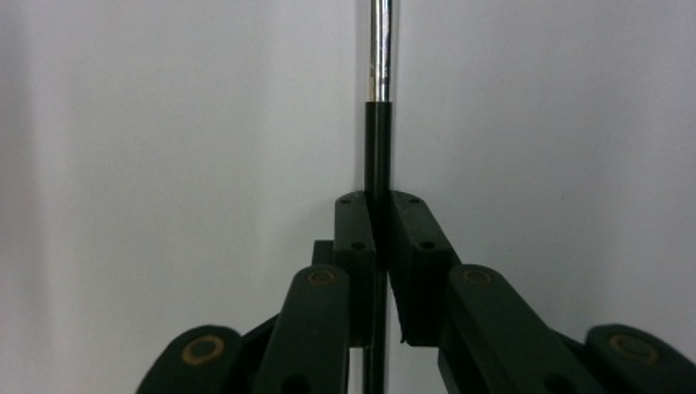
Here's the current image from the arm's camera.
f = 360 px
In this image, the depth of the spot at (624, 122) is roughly 10.1 centimetres.
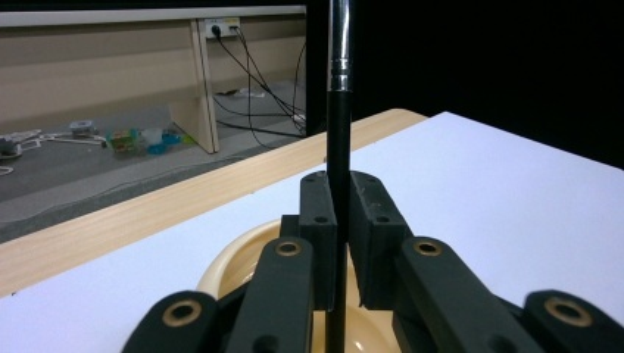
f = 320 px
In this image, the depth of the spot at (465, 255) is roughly 27.8 centimetres.
